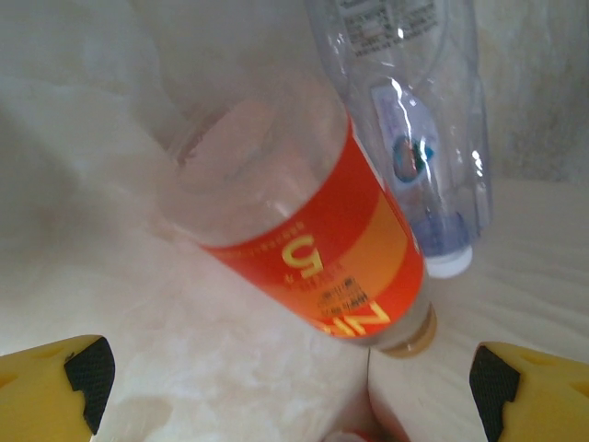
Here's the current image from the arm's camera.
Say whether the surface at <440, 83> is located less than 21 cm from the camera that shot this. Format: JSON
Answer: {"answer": true}
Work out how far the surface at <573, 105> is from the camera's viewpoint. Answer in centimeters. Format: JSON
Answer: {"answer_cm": 35.3}
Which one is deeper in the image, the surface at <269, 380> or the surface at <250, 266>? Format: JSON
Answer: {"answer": "surface at <269, 380>"}
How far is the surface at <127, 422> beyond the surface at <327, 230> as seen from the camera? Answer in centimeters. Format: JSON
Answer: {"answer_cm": 4.8}
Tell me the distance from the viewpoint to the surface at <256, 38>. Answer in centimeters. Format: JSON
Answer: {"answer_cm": 13.3}
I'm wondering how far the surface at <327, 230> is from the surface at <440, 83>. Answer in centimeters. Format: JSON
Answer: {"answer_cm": 8.8}
